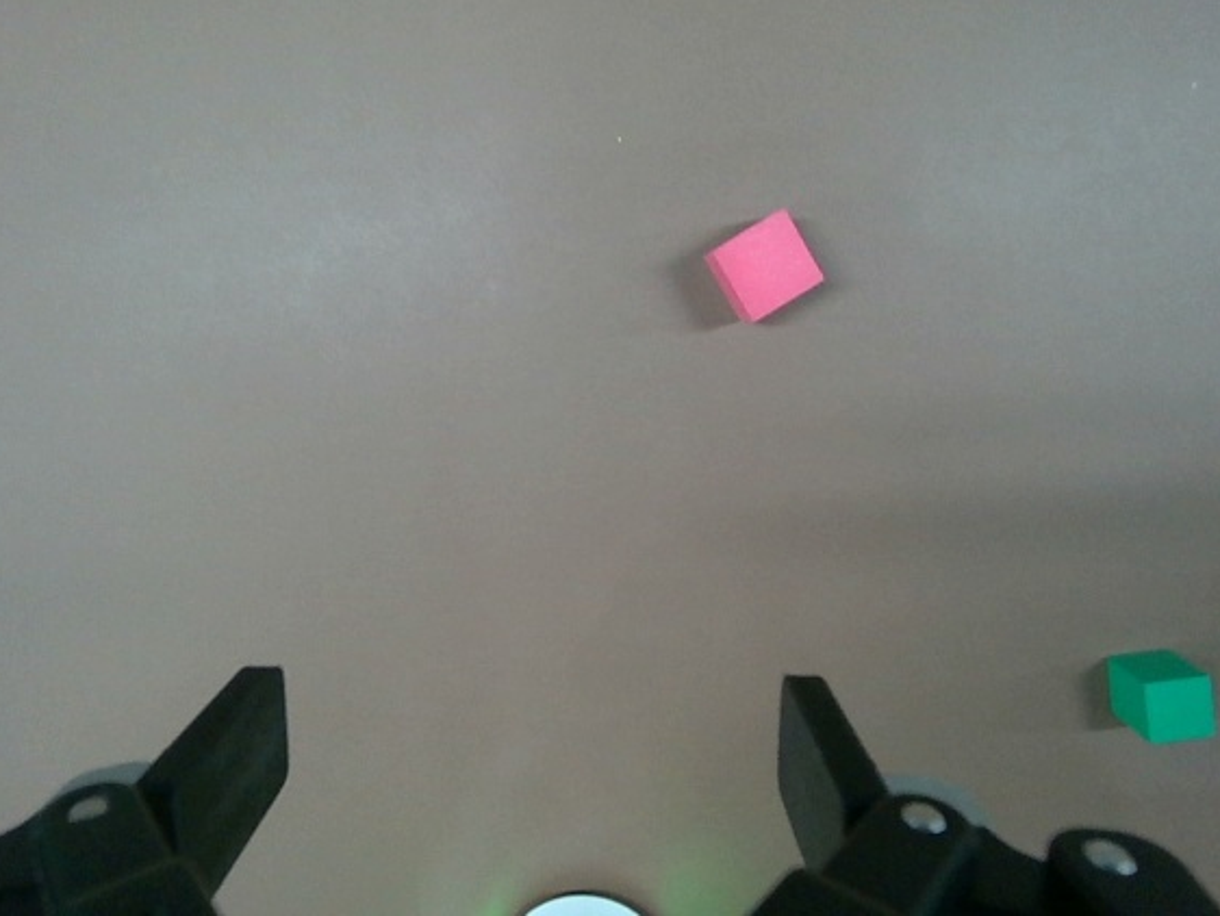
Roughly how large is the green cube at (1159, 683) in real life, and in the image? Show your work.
True size ≈ 6.7 cm
Endpoints: (1156, 652), (1167, 740)
Size in the image = √((1167 − 1156)² + (740 − 652)²) = 89 px
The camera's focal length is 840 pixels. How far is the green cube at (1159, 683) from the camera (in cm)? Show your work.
Distance = focal length × true size ÷ size in the image = 840 × 6.7 ÷ 89 = 63.2 cm
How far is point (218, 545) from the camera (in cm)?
70.3
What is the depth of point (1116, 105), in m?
0.634
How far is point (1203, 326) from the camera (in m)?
0.651
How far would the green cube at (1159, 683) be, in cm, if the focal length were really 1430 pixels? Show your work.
Distance = focal length × true size ÷ size in the image = 1430 × 6.7 ÷ 89 = 107.7 cm
